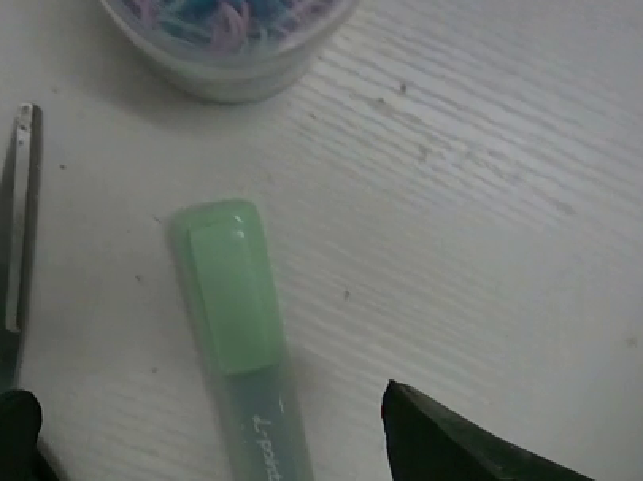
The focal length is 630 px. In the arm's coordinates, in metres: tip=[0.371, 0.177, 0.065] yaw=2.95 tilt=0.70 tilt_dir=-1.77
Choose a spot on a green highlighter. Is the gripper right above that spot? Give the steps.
Green highlighter: at (245, 396)
Going straight down, the gripper lands at: (212, 373)
Error right in the picture ≈ 0.008 m
Error up in the picture ≈ -0.007 m
Picture right, in the arm's axes = (cos(yaw), sin(yaw)) = (cos(2.95), sin(2.95)) = (-0.982, 0.190)
Picture up, in the arm's axes = (-sin(yaw), cos(yaw)) = (-0.190, -0.982)
Move = error right · picture right + error up · picture up = 0.008 · (-0.982, 0.190) + (-0.007) · (-0.190, -0.982) = (-0.007, 0.008) m
Goal = tip + move = (0.371, 0.177) + (-0.007, 0.008) = (0.364, 0.185) m
Length of the move = √((-0.007)² + 0.008²) = 0.011 m
Lined up (within 0.02 m)? 0.011 < 0.02, so yes
